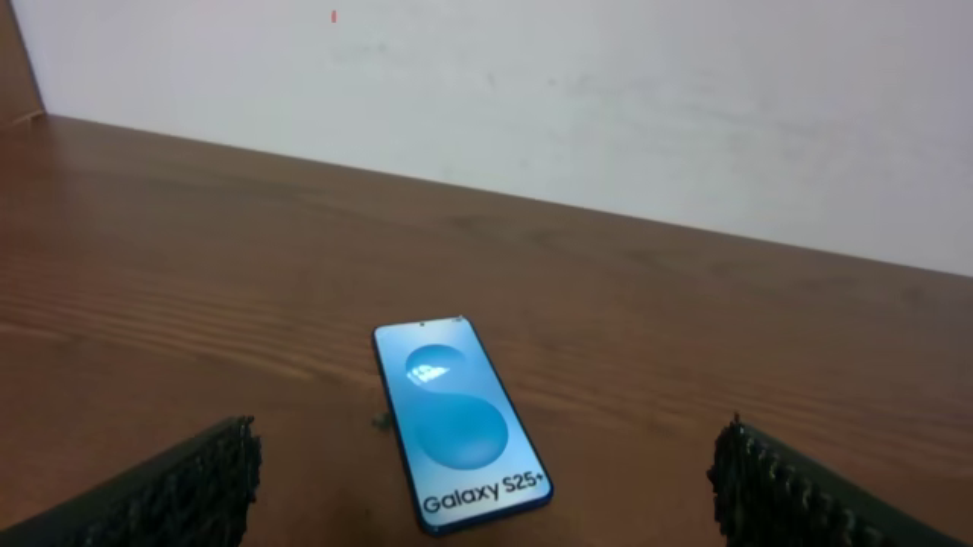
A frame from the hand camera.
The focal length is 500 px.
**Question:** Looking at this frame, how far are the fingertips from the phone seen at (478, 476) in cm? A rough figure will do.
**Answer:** The phone seen at (478, 476) lies roughly 19 cm from the fingertips.

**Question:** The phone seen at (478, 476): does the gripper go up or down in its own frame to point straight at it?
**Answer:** In the tool frame, pointing straight at the phone seen at (478, 476) requires the gripper to move down.

